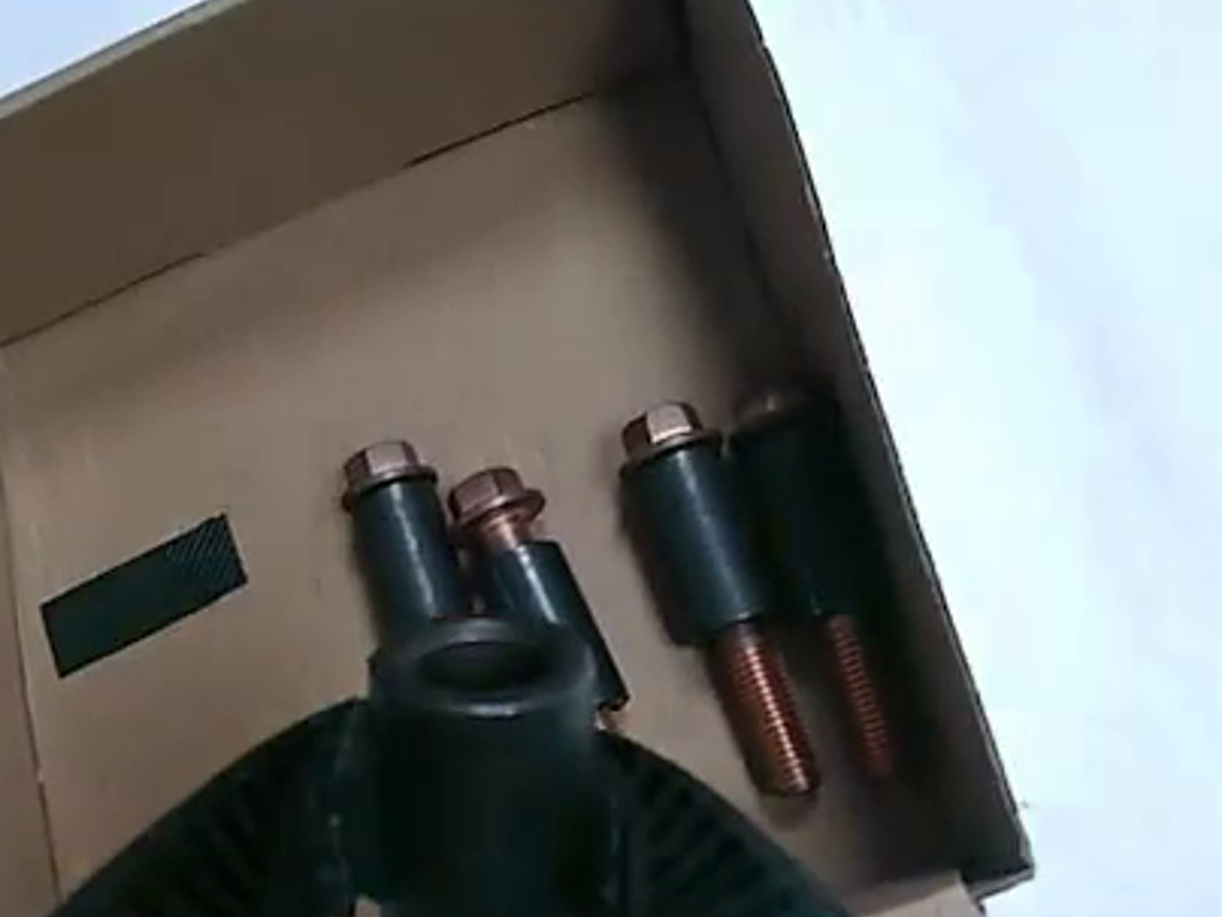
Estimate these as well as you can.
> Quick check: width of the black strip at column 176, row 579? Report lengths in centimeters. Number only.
1.6
